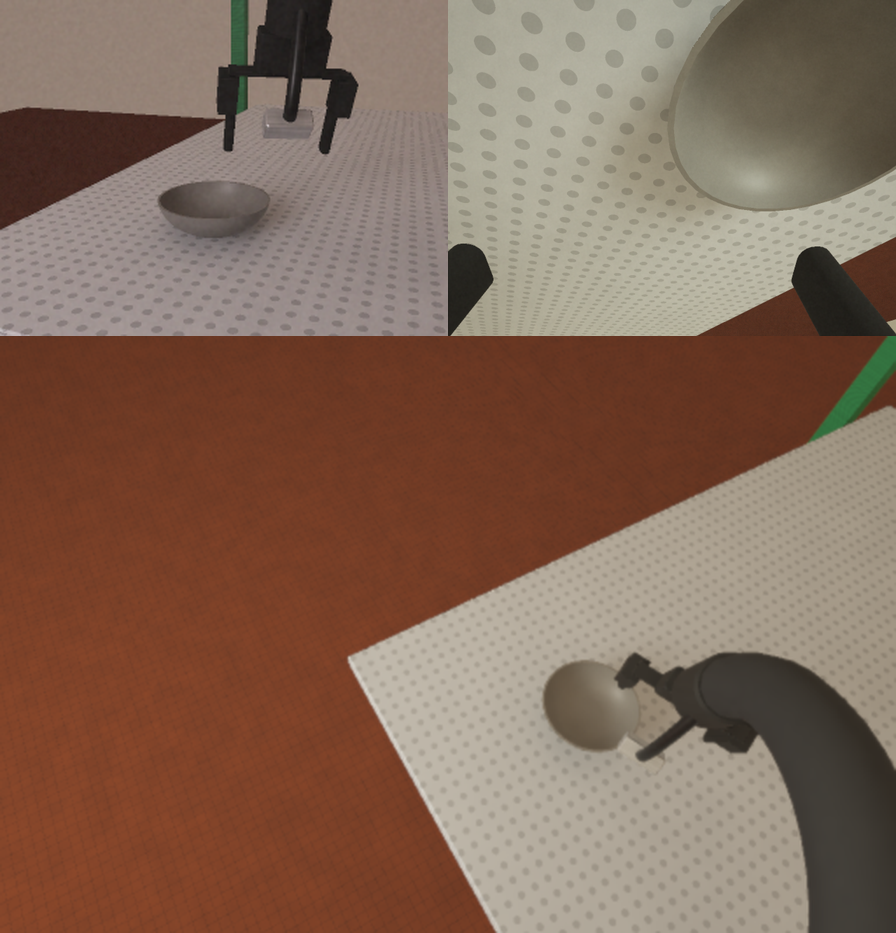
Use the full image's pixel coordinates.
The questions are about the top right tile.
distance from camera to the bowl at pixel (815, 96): 14.6 centimeters.
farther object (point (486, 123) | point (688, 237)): Point (688, 237).
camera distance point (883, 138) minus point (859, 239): -13.6 centimeters.
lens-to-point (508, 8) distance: 11.2 centimeters.
